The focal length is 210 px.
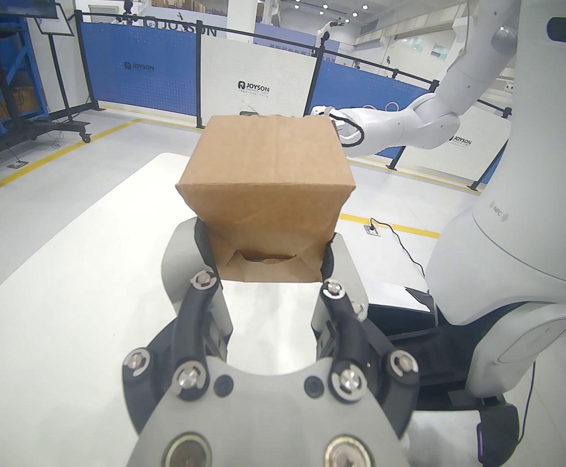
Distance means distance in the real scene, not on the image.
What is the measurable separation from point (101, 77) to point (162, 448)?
4.098 metres

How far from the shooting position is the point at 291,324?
1.149ft

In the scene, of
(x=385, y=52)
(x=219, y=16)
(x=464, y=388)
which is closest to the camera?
(x=464, y=388)

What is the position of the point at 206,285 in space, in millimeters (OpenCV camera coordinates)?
(-26, 19, 86)

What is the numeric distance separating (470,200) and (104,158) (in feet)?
14.241

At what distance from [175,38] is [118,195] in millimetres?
3027

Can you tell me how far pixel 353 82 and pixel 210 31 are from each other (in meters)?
1.856

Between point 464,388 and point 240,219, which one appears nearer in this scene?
point 240,219

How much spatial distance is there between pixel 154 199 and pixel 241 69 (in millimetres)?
2825

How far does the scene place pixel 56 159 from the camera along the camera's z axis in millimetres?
1701

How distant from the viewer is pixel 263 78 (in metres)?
2.581

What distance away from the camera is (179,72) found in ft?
8.508

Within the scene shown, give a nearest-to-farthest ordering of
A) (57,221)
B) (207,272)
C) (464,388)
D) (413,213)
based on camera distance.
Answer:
(207,272) → (464,388) → (57,221) → (413,213)

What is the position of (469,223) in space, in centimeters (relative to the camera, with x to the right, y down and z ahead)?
(34.8, -2.5, 35.2)

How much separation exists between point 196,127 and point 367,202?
8.242 ft

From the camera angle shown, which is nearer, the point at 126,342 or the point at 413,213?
the point at 126,342

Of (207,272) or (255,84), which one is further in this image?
(255,84)

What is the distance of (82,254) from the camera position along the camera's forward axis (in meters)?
0.356

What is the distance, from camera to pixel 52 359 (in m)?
0.235

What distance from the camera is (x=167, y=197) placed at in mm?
538

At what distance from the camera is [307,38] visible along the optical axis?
318.9 centimetres

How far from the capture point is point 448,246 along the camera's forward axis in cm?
39.6

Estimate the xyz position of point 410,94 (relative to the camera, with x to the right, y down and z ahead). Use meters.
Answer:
(1.769, -1.808, 2.551)
